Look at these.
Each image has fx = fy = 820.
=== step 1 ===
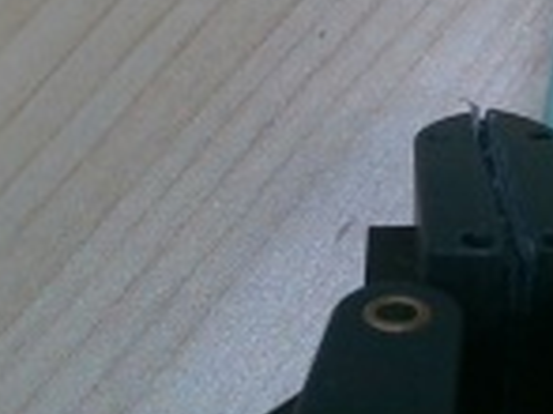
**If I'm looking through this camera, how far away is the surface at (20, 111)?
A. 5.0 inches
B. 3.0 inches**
A

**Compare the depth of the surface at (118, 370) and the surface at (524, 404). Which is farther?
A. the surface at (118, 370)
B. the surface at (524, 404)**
A

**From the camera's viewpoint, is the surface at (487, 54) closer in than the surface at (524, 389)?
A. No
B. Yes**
A

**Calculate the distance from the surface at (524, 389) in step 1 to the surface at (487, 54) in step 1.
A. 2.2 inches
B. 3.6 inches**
A

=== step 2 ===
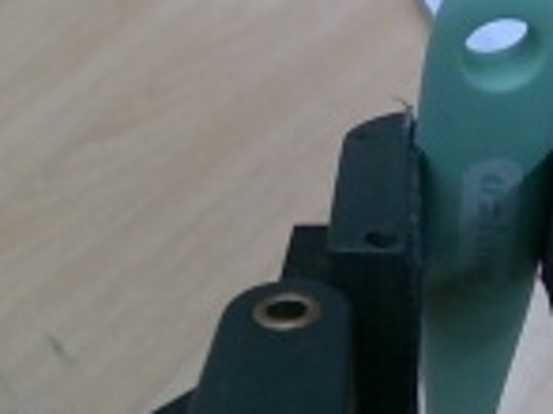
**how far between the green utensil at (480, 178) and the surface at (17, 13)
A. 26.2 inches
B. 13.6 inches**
B

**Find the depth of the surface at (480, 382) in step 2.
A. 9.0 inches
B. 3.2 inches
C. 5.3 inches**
C

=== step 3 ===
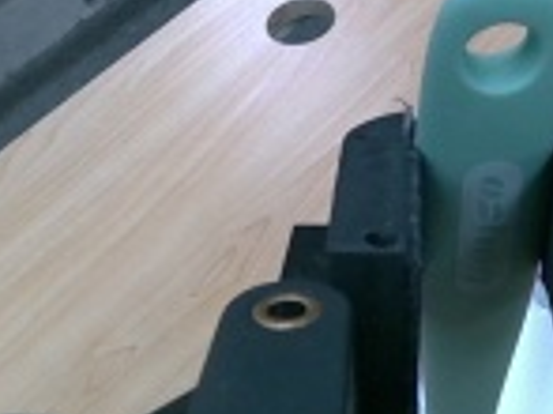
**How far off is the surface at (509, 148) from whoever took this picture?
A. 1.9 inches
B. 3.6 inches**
B

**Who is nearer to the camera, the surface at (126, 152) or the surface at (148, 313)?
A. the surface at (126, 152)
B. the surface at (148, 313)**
B

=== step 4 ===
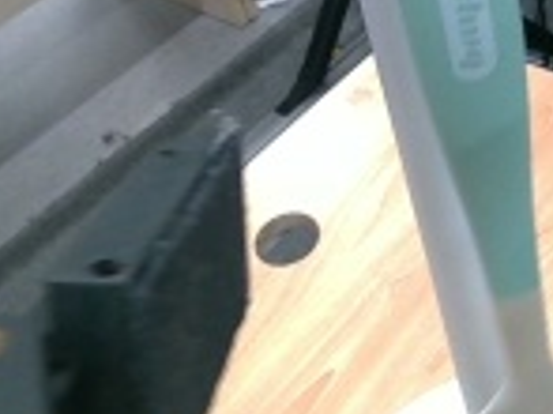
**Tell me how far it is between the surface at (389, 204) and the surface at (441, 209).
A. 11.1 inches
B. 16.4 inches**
B

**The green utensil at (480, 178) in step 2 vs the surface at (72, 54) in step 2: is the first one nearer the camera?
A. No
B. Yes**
B

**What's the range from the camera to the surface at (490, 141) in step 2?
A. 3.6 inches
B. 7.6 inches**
A

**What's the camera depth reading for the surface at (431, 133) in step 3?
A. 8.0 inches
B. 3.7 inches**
B

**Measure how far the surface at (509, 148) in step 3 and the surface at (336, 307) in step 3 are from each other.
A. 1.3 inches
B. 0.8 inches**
A

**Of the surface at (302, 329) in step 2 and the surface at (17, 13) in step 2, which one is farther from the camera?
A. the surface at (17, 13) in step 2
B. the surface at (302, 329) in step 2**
A

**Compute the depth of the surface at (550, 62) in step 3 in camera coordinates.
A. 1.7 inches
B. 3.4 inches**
B

